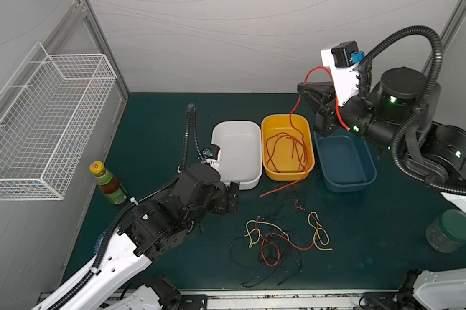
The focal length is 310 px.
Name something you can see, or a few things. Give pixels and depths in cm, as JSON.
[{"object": "tangled cable pile", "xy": [273, 242], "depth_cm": 85.0}, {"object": "sauce bottle yellow cap", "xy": [109, 186], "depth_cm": 85.0}, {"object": "white wire basket", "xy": [30, 142], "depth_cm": 69.0}]
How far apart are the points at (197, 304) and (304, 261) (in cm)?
29.2
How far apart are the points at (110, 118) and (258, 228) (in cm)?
71.8
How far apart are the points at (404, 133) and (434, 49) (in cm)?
12.3
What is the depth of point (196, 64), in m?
1.154
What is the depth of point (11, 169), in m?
0.643
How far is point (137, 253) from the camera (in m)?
0.457
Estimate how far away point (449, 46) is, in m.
1.073
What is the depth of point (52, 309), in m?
0.404
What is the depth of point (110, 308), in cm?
56.0
